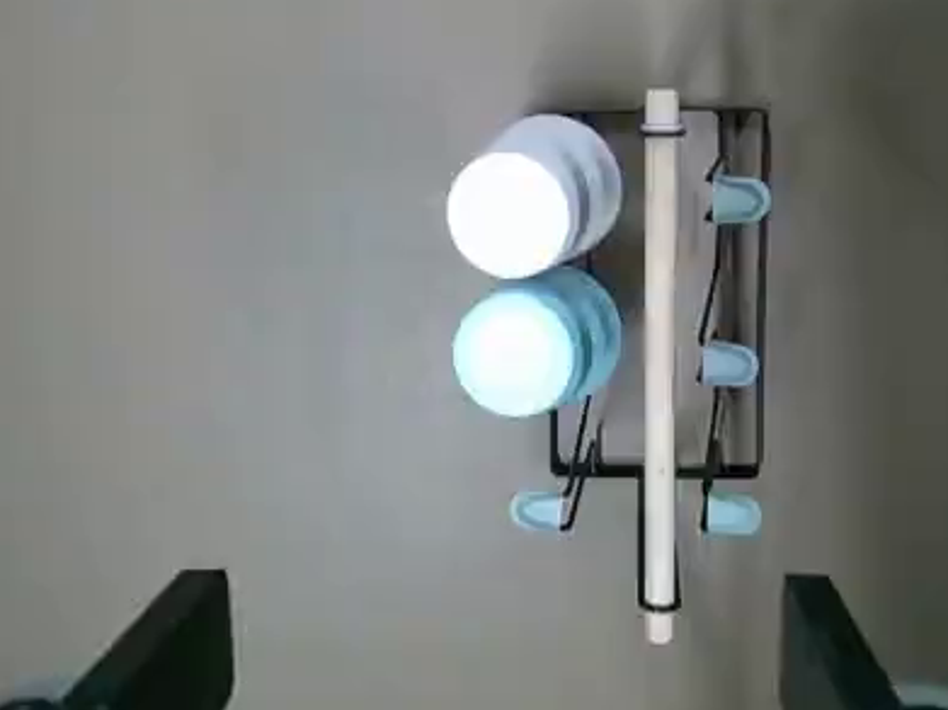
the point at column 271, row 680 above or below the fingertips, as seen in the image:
below
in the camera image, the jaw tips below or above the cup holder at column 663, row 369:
below
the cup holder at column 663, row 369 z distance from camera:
41 cm
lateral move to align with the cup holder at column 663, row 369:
right 5 cm
